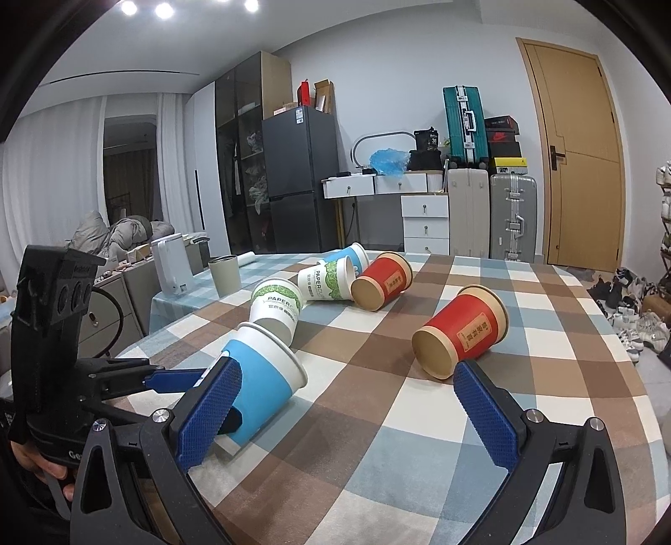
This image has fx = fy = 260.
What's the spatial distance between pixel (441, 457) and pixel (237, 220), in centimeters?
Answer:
Around 376.5 centimeters.
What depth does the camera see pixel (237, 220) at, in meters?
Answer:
Its depth is about 3.362 meters.
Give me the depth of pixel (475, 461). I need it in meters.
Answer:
Its depth is about 0.144 meters.
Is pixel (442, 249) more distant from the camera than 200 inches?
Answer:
no
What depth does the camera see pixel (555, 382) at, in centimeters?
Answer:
Maybe 19.3 centimeters.
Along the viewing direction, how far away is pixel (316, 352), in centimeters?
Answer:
I'd say 31.6 centimeters.
